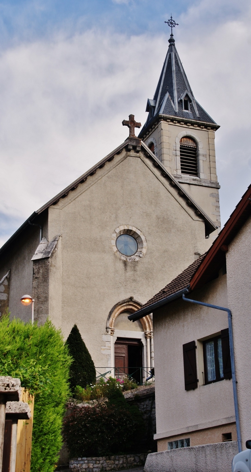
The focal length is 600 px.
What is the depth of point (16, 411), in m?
7.078
